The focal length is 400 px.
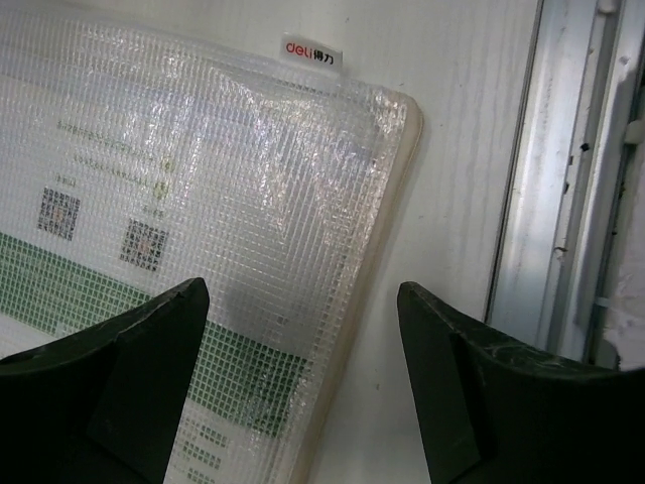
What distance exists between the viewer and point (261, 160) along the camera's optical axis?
16.7cm

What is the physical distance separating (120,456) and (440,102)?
153mm

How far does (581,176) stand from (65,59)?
0.745 ft

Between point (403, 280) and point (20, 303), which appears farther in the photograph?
point (20, 303)

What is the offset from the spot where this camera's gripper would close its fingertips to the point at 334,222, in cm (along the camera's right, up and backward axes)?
(1.3, 2.6, -1.4)

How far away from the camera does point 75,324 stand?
0.188 meters

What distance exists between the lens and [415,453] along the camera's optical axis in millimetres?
164

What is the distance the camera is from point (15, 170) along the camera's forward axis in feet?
0.619

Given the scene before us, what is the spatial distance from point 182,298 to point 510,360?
0.095 meters

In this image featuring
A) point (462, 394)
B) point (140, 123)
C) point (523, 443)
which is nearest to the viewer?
point (523, 443)

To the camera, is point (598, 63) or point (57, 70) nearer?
point (598, 63)

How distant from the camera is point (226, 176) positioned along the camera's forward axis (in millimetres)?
170

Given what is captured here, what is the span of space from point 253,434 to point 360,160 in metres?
0.128

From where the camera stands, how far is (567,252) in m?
0.153

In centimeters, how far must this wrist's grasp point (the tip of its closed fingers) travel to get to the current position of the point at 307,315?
2.2

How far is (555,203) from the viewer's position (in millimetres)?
152

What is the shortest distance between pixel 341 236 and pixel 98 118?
0.405 ft

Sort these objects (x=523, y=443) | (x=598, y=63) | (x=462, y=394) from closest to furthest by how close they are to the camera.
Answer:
1. (x=523, y=443)
2. (x=462, y=394)
3. (x=598, y=63)

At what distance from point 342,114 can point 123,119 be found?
99 millimetres

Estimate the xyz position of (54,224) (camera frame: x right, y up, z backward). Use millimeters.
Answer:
(-124, 10, -187)

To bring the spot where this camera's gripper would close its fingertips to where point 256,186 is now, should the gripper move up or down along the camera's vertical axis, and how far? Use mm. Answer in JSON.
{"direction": "up", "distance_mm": 42}

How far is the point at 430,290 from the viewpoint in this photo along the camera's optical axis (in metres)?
0.159

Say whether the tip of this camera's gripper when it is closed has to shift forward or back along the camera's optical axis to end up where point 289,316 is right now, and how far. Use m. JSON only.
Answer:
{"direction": "forward", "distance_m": 0.020}

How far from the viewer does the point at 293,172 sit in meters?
0.165

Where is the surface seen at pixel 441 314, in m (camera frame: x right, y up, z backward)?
(0.034, -0.018, -0.106)

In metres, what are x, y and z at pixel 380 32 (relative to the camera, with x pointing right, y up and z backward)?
(0.026, 0.084, -0.155)

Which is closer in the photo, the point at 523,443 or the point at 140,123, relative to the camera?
the point at 523,443
